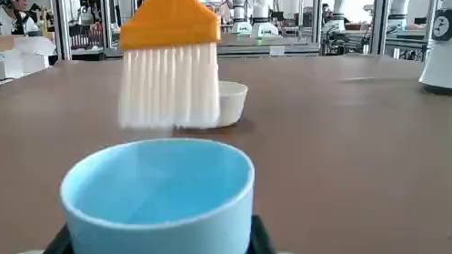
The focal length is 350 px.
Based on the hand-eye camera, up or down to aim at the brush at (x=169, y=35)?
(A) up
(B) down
A
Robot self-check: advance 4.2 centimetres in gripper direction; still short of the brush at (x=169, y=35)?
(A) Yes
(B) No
B
